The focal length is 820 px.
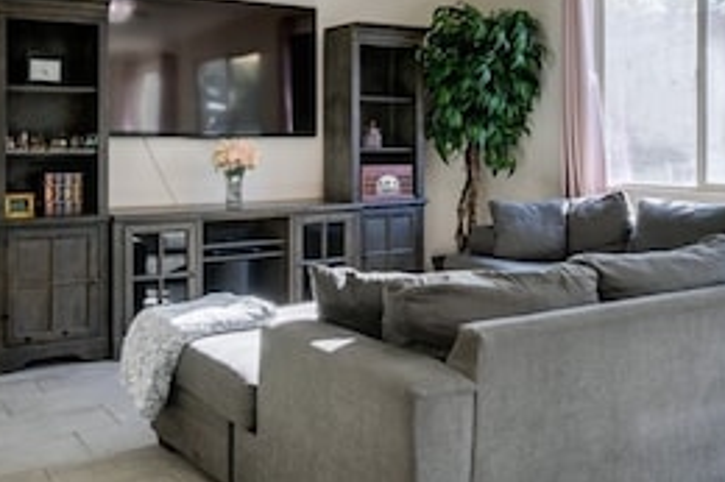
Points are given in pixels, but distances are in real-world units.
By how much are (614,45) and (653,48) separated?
31 cm

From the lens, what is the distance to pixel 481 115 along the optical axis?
5.75m

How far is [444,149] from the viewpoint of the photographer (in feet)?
19.4

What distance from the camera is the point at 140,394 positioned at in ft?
10.6

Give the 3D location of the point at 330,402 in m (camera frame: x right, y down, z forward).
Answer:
(-0.10, 0.43, 2.31)

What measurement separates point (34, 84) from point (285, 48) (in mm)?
1839

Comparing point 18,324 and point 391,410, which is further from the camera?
point 18,324

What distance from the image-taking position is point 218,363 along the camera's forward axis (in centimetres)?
291

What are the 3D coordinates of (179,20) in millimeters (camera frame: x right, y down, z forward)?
(-1193, -1437, 5096)

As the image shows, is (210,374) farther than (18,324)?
No

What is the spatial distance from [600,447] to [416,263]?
3.70 metres

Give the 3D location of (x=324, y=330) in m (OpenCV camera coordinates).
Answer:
(-0.12, 0.26, 2.57)

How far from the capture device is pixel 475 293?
7.63ft

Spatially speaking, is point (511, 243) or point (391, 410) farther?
point (511, 243)

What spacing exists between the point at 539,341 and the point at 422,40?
3969 mm

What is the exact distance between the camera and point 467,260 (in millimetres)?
5234

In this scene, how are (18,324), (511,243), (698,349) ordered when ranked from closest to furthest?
(698,349)
(18,324)
(511,243)

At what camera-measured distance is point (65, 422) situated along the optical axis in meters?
3.70

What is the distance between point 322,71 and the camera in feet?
19.2

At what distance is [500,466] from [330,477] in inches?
18.1

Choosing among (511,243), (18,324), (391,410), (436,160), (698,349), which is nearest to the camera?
(391,410)

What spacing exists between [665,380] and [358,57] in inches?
143

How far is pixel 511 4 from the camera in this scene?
616 centimetres
